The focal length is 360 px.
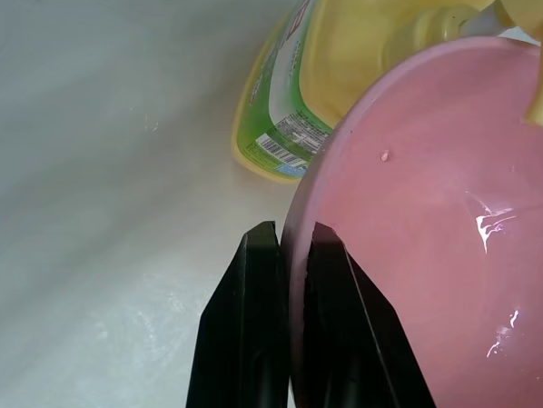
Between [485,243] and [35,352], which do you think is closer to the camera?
[485,243]

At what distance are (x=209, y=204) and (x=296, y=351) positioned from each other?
184mm

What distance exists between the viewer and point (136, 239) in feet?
0.746

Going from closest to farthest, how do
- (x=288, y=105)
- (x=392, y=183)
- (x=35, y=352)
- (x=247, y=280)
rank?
(x=247, y=280), (x=392, y=183), (x=288, y=105), (x=35, y=352)

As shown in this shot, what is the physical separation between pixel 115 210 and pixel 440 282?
0.611ft

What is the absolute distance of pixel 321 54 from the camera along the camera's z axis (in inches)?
5.56

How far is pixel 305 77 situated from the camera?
5.77 inches

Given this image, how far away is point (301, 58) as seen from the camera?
14.7 centimetres

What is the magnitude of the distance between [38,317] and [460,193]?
0.756ft

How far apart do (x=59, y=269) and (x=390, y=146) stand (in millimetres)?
199

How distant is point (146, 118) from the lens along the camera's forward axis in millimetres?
234

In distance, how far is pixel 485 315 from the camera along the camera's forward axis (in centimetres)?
14.8

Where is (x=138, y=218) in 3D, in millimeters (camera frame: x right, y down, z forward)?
(-85, 9, 229)

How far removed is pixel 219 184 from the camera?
9.75 inches

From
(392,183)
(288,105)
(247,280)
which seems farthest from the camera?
(288,105)

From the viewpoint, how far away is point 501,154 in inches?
5.15

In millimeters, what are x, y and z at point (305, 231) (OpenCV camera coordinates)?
(7, 5, 69)

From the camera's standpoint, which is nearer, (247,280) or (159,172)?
(247,280)

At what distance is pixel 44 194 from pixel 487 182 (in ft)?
0.756

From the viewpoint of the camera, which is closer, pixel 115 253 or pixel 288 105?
pixel 288 105

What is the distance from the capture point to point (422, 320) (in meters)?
0.140

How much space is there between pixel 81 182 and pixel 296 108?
0.143 metres

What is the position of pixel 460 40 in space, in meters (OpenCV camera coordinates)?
(0.044, -0.038, 0.083)
